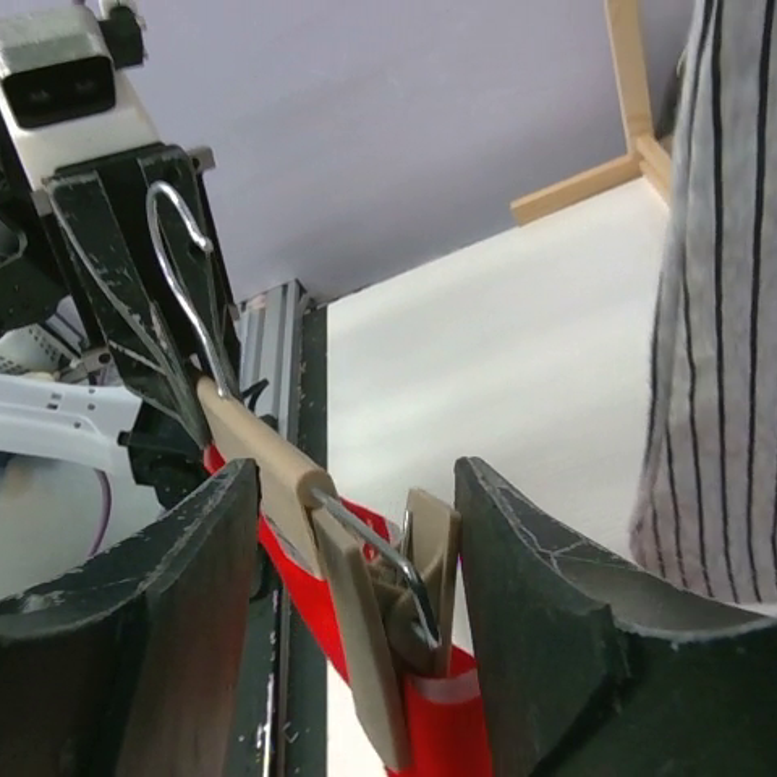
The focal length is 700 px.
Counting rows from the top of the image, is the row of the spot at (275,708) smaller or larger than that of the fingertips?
larger
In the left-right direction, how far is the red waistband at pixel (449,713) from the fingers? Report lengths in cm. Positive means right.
+1.8
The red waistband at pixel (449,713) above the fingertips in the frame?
no
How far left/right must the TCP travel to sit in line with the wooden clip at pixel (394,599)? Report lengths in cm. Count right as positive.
+0.8
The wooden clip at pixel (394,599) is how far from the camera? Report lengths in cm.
14.0
